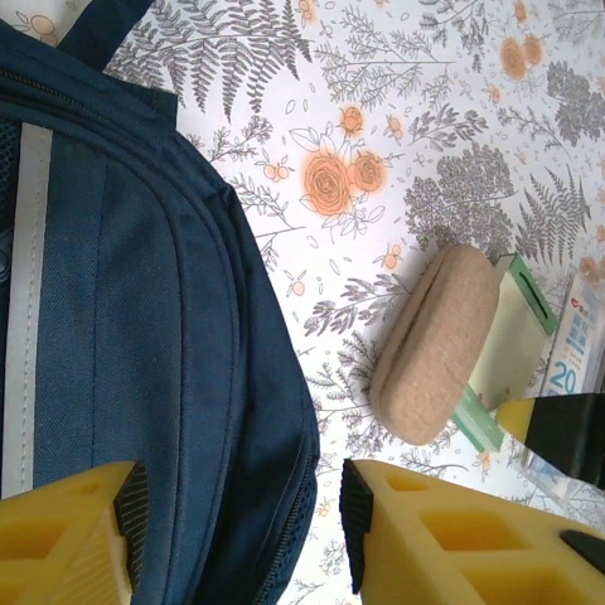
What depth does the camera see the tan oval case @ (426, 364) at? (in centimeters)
34.4 cm.
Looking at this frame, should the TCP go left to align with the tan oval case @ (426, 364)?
No.
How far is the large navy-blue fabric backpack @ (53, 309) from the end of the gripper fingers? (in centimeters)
9.6 cm.
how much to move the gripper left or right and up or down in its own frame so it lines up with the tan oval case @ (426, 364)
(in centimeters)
13.1 cm right; 11.7 cm down.
